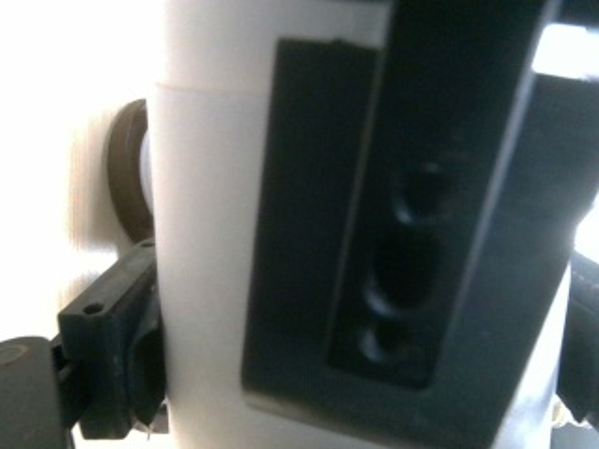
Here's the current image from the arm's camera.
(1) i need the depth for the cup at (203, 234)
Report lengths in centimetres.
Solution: about 5.6 centimetres
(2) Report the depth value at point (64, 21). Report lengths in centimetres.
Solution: about 19.7 centimetres
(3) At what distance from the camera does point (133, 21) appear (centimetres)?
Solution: about 24.7 centimetres
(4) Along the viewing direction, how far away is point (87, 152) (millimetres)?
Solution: about 213 millimetres
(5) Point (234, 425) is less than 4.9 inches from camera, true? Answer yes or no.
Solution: yes
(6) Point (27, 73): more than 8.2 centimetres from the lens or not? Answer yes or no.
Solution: yes
